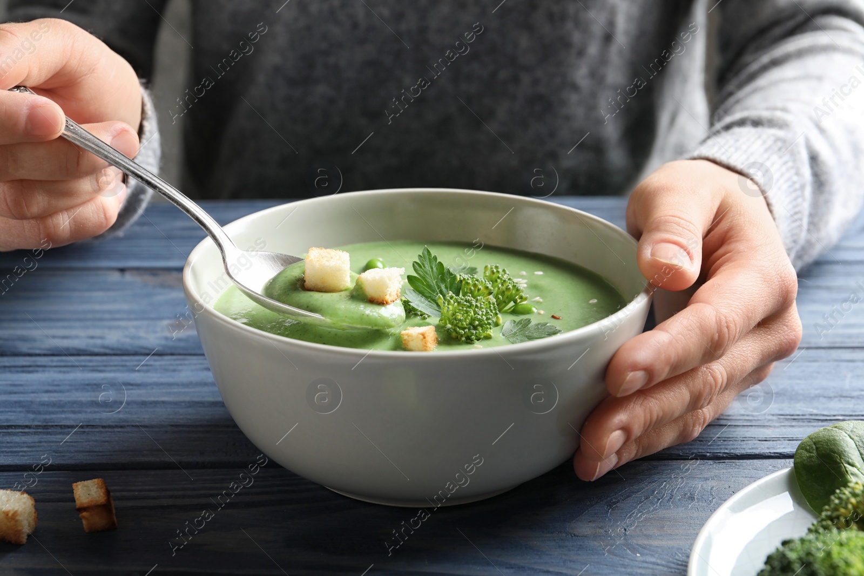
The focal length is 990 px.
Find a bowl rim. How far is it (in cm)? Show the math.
Pixel: (400, 353)
Edge pixels: (186, 291), (649, 291)
Size in pixels = 649 − 186 = 463 px
True size ≈ 14.7 cm
Depth = focal length × true size / size in pixels = 990 × 14.7 / 463 = 31.4 cm
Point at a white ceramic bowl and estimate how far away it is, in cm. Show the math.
Pixel: (418, 392)
Edge pixels: (211, 368), (643, 326)
Size in pixels = √((643 − 211)² + (368 − 326)²) = 434 px
True size ≈ 14.4 cm
Depth = focal length × true size / size in pixels = 990 × 14.4 / 434 = 32.8 cm
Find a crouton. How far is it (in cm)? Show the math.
Pixel: (94, 505)
Edge pixels: (85, 480), (105, 529)
Size in pixels = √((105 − 85)² + (529 − 480)²) = 53 px
True size ≈ 1.8 cm
Depth = focal length × true size / size in pixels = 990 × 1.8 / 53 = 33.6 cm
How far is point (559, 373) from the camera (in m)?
0.321
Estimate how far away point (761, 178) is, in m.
0.484
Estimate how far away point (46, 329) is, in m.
0.478
